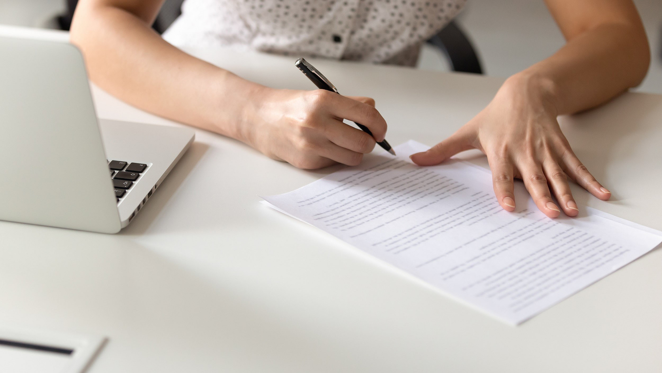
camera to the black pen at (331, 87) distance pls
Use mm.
684
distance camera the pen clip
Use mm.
661
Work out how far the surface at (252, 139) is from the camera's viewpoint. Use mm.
704
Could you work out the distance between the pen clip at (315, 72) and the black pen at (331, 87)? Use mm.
30
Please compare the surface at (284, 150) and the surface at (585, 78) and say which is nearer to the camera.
surface at (284, 150)
